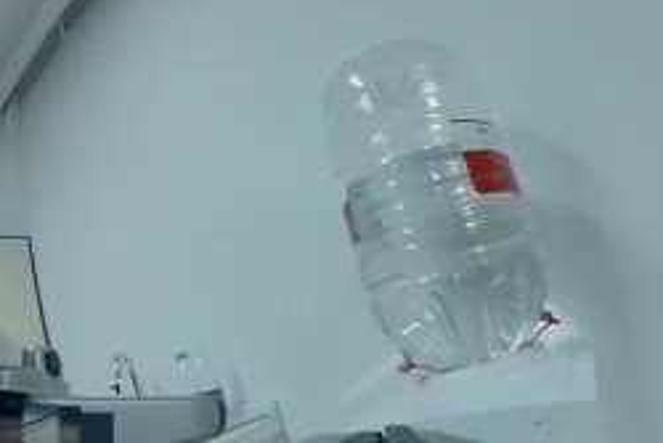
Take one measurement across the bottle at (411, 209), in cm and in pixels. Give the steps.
Real span: about 22.5 cm
Edge pixels: (349, 229), (516, 178)
Apparent span = sqrt((516 - 349)^2 + (229 - 178)^2) = 175 px
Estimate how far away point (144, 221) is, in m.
1.211
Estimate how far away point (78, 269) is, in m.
1.427
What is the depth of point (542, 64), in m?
0.698
